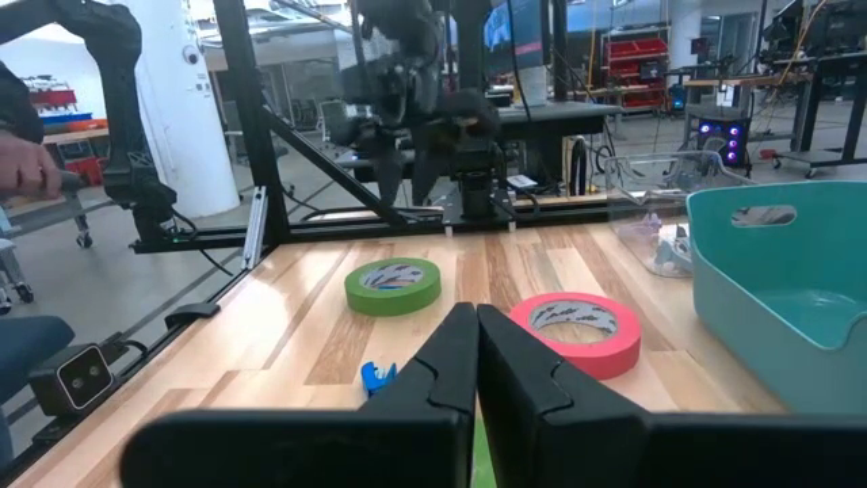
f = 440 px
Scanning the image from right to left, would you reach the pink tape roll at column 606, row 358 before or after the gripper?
before

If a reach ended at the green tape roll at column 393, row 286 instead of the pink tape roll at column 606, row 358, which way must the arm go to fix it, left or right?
right

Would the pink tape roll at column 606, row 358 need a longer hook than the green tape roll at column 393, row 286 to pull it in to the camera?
no

